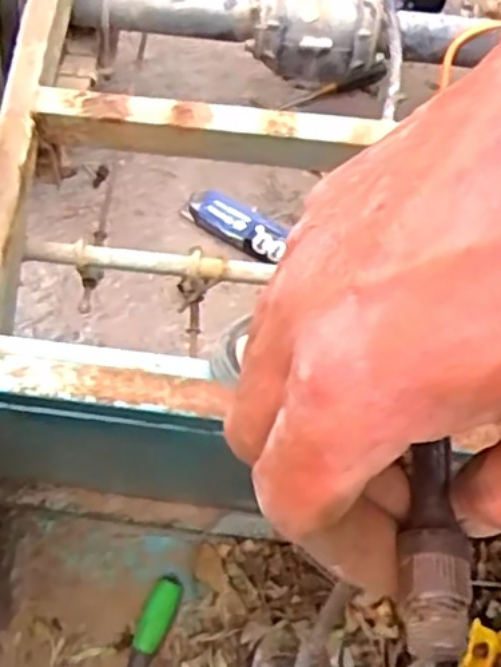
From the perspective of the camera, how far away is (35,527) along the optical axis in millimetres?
655

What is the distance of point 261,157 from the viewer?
0.77m

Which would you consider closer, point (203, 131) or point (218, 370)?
point (218, 370)

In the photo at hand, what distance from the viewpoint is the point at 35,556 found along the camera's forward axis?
2.134 ft

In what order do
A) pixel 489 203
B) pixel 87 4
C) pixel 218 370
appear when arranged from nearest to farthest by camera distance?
1. pixel 489 203
2. pixel 218 370
3. pixel 87 4

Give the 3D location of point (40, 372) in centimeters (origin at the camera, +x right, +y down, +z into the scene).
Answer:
(-9.7, 1.8, 36.7)

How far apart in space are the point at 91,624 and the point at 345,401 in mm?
537

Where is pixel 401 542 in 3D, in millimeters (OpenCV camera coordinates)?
(38, 52, 204)

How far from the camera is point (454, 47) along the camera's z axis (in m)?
0.94

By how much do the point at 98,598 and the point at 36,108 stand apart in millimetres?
436

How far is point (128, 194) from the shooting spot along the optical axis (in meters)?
1.08

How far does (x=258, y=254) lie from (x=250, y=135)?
31.8 centimetres

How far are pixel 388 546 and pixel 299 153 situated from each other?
597 mm

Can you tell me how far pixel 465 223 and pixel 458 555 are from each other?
0.09 meters

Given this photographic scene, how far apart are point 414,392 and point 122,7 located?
34.58 inches

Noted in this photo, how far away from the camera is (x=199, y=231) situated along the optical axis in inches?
41.90

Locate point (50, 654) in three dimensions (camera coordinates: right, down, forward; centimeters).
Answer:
(-15.6, 25.0, 61.8)

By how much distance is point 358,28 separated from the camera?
91.3cm

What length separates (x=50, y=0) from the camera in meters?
0.78

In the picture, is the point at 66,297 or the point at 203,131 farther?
the point at 66,297

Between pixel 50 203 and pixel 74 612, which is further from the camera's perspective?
pixel 50 203

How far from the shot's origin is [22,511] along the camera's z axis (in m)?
0.65

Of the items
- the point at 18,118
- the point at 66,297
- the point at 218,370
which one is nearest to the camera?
the point at 218,370
